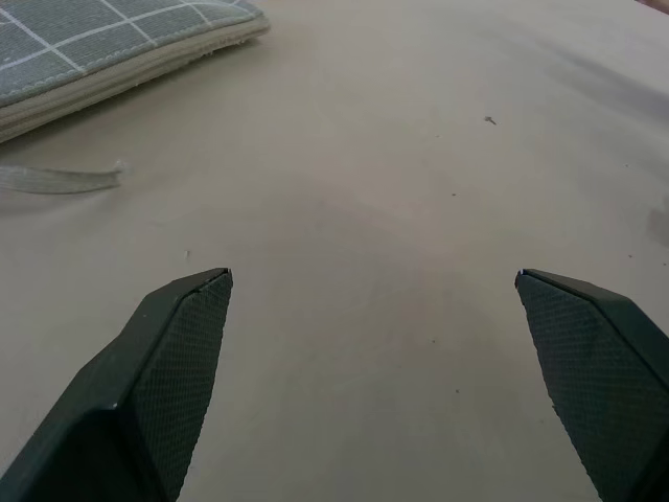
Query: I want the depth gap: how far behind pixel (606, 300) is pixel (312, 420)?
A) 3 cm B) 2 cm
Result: A) 3 cm
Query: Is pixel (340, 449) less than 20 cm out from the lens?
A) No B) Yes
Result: B) Yes
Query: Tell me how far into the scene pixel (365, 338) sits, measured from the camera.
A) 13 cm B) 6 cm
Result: A) 13 cm
